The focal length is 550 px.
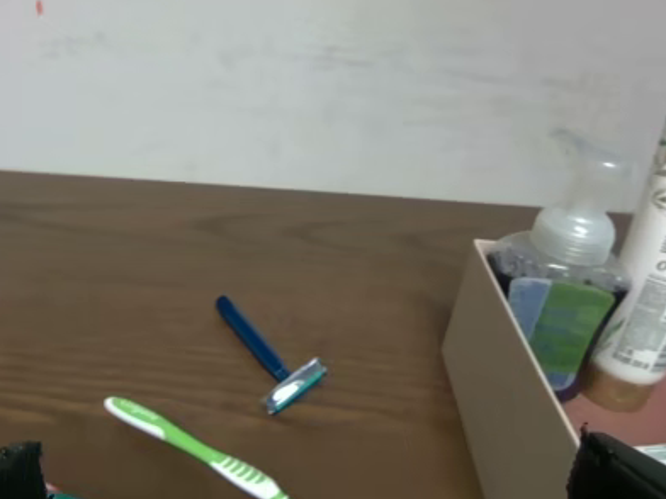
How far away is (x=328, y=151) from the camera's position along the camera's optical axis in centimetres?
60.5

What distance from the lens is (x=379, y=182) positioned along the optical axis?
63.0cm

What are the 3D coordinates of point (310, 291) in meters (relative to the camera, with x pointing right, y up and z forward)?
(-0.020, -0.034, 0.448)

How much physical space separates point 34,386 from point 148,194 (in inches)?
11.29

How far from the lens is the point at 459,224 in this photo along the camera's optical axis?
1.955 feet

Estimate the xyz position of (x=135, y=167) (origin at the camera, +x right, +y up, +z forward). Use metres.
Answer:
(-0.215, 0.089, 0.588)

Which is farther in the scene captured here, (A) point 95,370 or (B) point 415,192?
(B) point 415,192

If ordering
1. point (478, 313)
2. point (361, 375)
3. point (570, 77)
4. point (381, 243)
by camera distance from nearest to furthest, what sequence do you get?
point (478, 313), point (361, 375), point (381, 243), point (570, 77)

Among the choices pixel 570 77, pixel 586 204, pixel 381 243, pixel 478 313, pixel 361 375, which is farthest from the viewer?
pixel 570 77

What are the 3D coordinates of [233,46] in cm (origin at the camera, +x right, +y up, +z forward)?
(-9.8, 19.8, 54.0)

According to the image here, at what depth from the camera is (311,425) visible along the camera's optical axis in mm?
322

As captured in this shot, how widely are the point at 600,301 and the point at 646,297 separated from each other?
0.115 ft

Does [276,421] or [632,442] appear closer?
[276,421]

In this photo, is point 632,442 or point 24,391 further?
point 632,442

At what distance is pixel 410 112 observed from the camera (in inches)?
23.38

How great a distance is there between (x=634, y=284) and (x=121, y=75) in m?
0.479

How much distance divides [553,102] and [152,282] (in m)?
0.454

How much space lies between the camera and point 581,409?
14.38 inches

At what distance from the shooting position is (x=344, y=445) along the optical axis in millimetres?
311

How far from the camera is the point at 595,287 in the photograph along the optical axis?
0.314m

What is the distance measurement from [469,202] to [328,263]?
239 millimetres

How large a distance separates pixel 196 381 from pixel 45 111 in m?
0.370

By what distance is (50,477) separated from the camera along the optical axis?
263 mm
